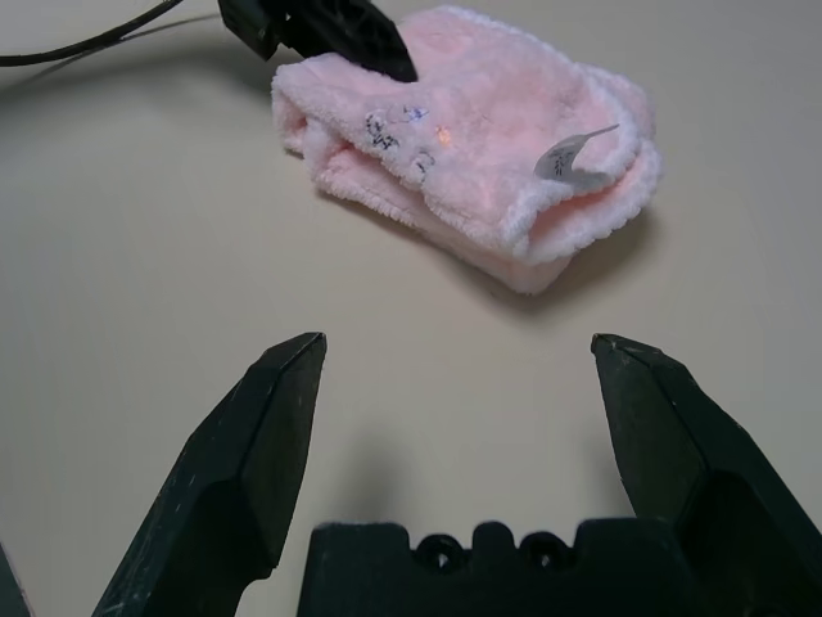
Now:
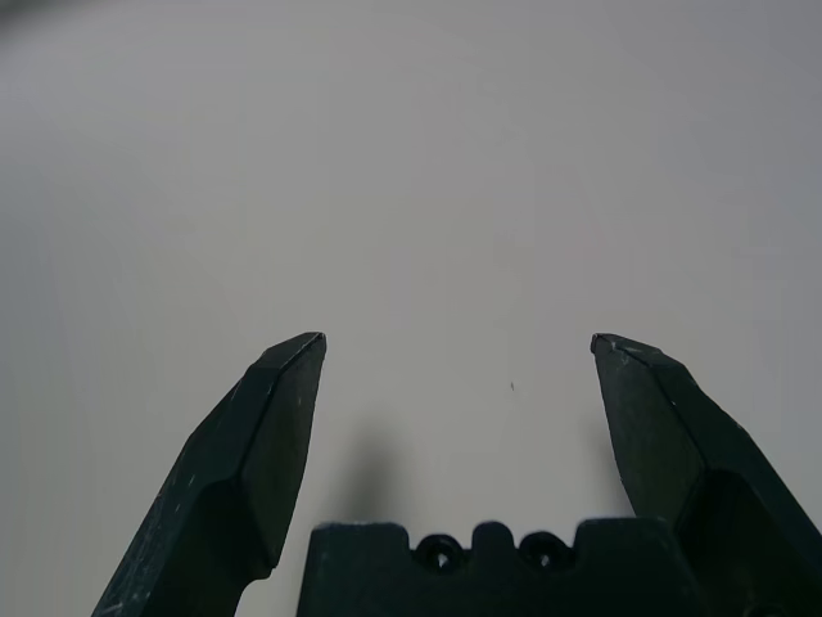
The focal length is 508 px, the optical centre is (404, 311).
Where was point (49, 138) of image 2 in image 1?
[41, 133]
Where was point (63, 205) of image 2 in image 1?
[75, 190]
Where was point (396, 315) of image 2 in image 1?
[398, 252]
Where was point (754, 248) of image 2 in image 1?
[672, 178]
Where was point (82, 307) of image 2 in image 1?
[120, 271]
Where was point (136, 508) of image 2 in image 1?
hidden
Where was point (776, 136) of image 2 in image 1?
[679, 92]
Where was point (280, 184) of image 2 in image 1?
[273, 157]
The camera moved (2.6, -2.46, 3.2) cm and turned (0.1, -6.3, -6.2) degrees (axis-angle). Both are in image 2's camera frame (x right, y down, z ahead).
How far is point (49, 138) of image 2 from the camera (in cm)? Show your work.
Match in image 1: (41, 133)
Lens distortion: small
Corrected for the turn = (41, 133) rotated by (-0.1, 6.3, 6.2) degrees = (139, 113)
Shift in x = 139 - 49 = 90 px
Pixels from centre = 139 - 404 = -265 px
Depth = (focal length × move right - pixels from centre × move ahead) / shift = (508 × 2.6 - (-265) × 3.2) / 90 = (1320.8 - (-848)) / 90 = 2168.8 / 90 = 24.1 cm
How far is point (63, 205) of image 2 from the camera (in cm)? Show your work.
Match in image 1: (75, 190)
Lens distortion: small
Corrected for the turn = (75, 190) rotated by (-0.1, 6.3, 6.2) degrees = (163, 168)
Shift in x = 163 - 63 = 100 px
Pixels from centre = 163 - 404 = -241 px
Depth = (focal length × move right - pixels from centre × move ahead) / shift = (508 × 2.6 - (-241) × 3.2) / 100 = (1320.8 - (-771.2)) / 100 = 2092 / 100 = 20.9 cm
